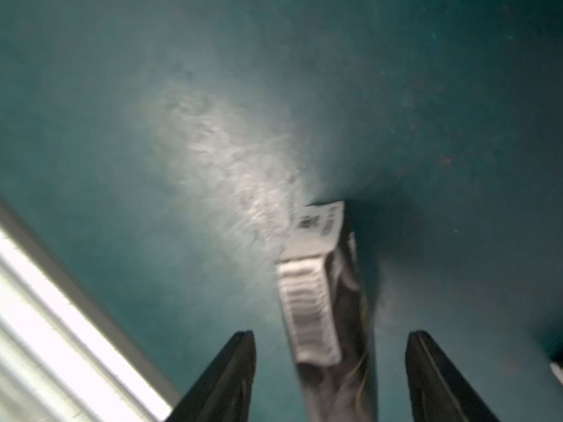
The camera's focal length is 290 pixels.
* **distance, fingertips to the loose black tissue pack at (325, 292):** 0.029 m
